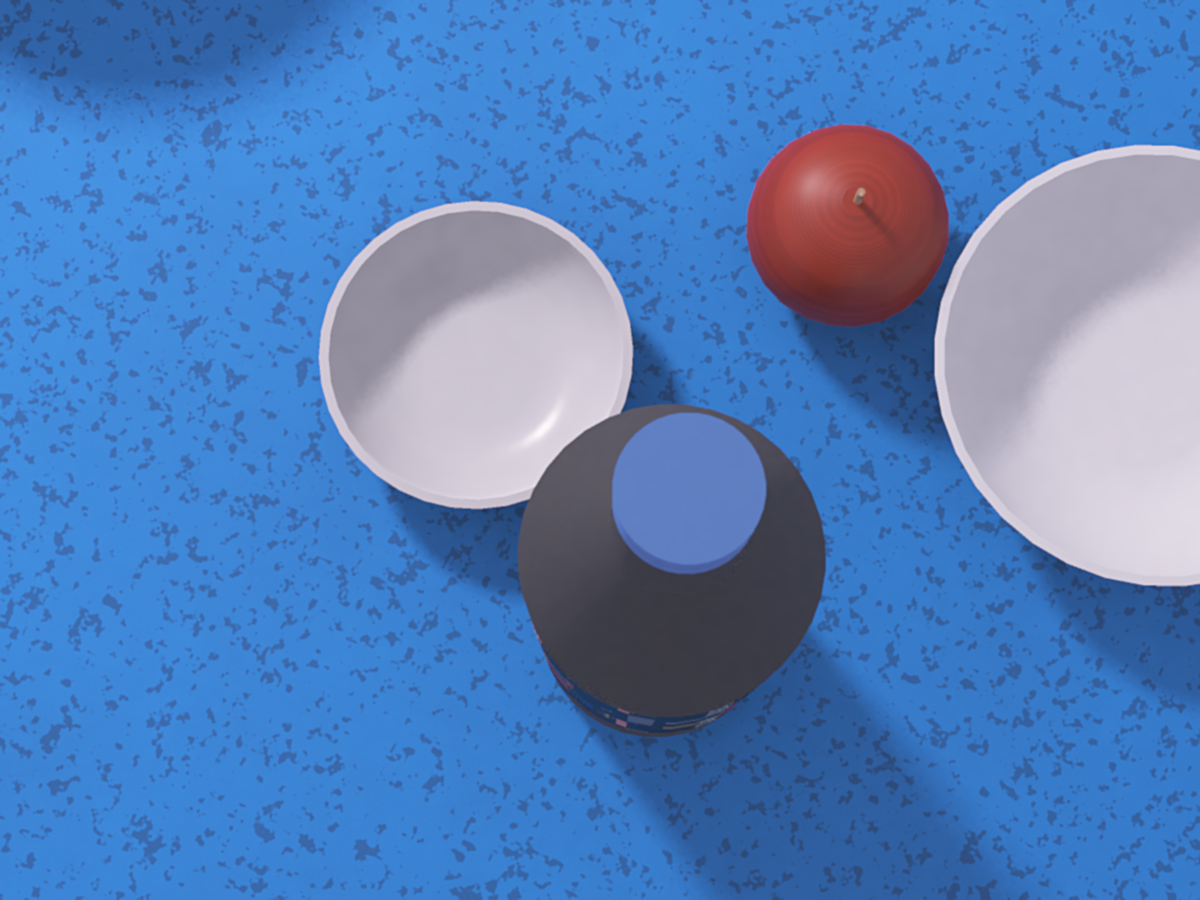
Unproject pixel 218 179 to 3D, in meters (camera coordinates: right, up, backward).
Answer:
(-0.130, 0.092, -0.757)

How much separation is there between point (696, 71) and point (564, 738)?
23.1 centimetres

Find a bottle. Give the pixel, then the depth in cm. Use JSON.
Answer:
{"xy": [669, 566], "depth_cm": 44.0}

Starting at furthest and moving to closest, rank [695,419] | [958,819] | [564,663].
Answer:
[958,819] → [564,663] → [695,419]

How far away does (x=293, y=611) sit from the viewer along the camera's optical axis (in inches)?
28.86

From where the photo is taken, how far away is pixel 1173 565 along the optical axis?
2.313 feet

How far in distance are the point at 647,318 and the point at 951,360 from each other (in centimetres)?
10.4

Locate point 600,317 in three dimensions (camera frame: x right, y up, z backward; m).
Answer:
(0.000, 0.044, -0.733)

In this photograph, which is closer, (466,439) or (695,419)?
(695,419)

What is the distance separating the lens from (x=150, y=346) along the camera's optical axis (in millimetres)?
748

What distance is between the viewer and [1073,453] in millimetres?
737

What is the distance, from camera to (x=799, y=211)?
69.7 cm

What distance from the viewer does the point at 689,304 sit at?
74.9 cm

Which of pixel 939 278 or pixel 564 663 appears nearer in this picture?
pixel 564 663

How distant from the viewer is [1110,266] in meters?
0.745

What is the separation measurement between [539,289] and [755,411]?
0.271ft

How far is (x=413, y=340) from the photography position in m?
0.744

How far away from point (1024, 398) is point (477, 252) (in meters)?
0.188
